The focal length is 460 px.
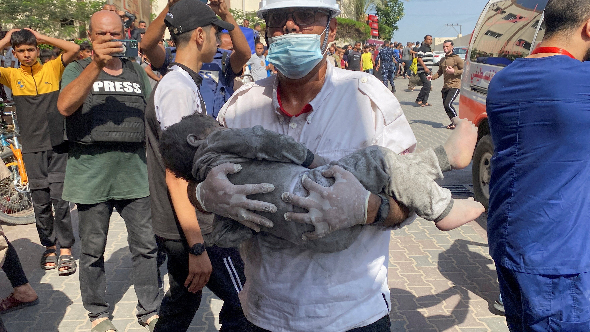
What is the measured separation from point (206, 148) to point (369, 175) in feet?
1.91

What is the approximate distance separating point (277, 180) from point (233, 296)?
1.62 m

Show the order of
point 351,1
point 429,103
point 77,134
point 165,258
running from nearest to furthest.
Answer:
point 77,134
point 165,258
point 429,103
point 351,1

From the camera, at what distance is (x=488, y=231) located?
2.70 m

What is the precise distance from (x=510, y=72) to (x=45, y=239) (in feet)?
15.9

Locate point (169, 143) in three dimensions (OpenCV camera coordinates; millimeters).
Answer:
(-489, -88, 1783)

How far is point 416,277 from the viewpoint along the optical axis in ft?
15.2

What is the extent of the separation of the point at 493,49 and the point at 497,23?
383mm

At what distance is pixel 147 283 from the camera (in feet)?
11.9

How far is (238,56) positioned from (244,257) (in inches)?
94.2

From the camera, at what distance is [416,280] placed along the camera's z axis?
4.57 meters

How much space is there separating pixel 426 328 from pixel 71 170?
3.13 metres

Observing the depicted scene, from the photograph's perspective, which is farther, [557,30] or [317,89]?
[557,30]

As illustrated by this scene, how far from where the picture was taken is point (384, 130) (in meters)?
1.70

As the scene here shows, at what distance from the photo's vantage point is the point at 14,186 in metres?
6.31

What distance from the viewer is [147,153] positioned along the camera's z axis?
3.04 metres

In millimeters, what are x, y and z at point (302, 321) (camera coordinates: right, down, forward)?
(29, 569, 1671)

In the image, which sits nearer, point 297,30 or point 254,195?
point 254,195

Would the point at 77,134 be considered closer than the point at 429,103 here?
Yes

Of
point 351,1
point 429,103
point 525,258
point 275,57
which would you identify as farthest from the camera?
point 351,1

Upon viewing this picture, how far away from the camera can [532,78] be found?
7.80 ft

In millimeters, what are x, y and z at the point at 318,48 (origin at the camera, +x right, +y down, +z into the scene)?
(99, -490, 1903)

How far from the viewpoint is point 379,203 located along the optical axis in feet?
4.83
